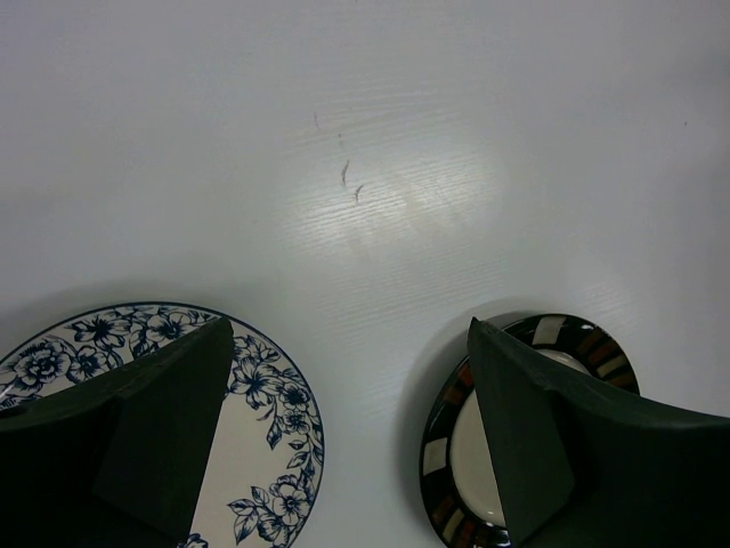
Find the left/right offset of the striped plate at (572, 336) relative to the tips of the gripper. [mm]

right by 179

Give the along-axis distance from the fingertip plane to the striped plate at (572, 336). [mm]

120

The floral plate at (269, 438) closer than 90 mm to the fingertips? Reply YES or NO.

NO

